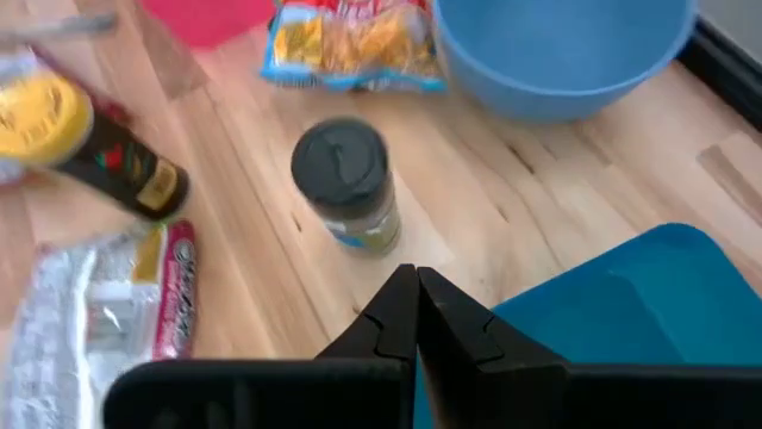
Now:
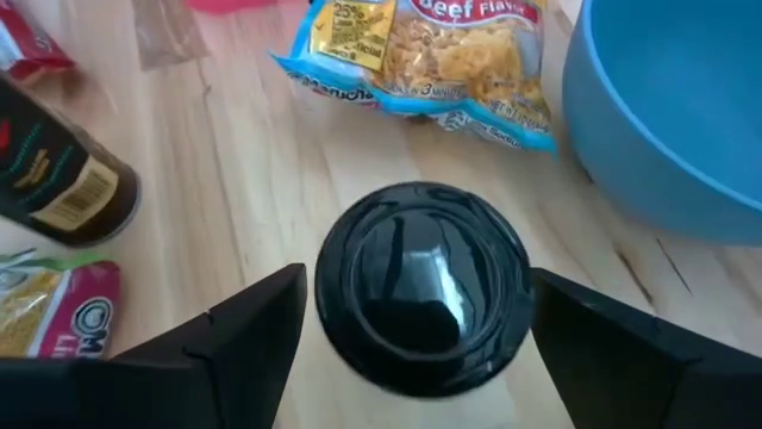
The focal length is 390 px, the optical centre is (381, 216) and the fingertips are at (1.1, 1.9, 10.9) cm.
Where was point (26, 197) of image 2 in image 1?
[133, 186]
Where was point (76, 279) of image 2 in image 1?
[171, 230]
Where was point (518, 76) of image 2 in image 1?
[410, 45]
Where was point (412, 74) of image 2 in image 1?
[343, 60]
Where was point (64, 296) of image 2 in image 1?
[167, 240]
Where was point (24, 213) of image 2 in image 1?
[131, 197]
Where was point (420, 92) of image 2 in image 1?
[351, 70]
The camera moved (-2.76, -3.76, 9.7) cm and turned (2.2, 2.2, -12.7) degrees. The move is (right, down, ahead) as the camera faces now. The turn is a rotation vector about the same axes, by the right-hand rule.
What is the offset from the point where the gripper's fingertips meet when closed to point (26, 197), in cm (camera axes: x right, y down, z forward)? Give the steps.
In image 1: (133, 186)
Lens distortion: small
Corrected for the turn = (133, 186) rotated by (-2.2, -2.2, 12.7) degrees = (124, 144)
Parallax in x = 124 − 26 = 98 px
Pixels from centre = 124 − 381 = -257 px
Depth = (focal length × move right − pixels from centre × move ahead) / parallax = (390 × (-2.76) − (-257) × 9.7) / 98 = (-1076.4 − (-2492.9)) / 98 = 1416.5 / 98 = 14.5 cm
Right of the camera ≈ -13.4 cm
Down from the camera ≈ -0.7 cm
From the fingertips = (right, down, depth) − fingertips = (-13.4, -0.7, 14.5) − (1.1, 1.9, 10.9) = (-14.5, -2.6, 3.6) cm
Would closing now pinch that exact spot? no
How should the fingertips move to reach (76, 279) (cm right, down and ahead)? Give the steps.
In image 1: (171, 230)
Lens distortion: small
Corrected for the turn = (171, 230) rotated by (-2.2, -2.2, 12.7) degrees = (152, 196)
Parallax in y = 196 − 279 = -83 px
Pixels from centre = 196 − 216 = -20 px
Depth = (focal length × move down − pixels from centre × move ahead) / parallax = (390 × (-3.76) − (-20) × 9.7) / (-83) = (-1466.4 − (-194)) / (-83) = -1272.4 / (-83) = 15.3 cm
Right of the camera ≈ -12.1 cm
Down from the camera ≈ 2.5 cm
From the fingertips = (right, down, depth) − fingertips = (-12.1, 2.5, 15.3) − (1.1, 1.9, 10.9) = (-13.2, 0.6, 4.4) cm
Would closing now pinch that exact spot? no
